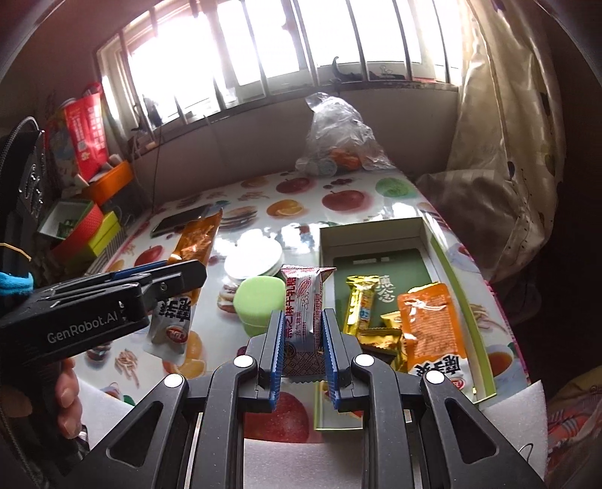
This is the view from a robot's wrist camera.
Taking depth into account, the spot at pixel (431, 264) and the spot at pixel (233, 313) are 0.259 metres apart.
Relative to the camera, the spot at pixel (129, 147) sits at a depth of 0.608 metres.
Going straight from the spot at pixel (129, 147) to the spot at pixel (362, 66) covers 0.813 metres.
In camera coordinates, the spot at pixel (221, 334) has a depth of 0.258 metres.
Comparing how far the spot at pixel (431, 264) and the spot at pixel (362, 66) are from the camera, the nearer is the spot at pixel (431, 264).
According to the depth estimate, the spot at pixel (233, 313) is 0.280 metres from the camera.
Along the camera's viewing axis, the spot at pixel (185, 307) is 0.142 metres out.
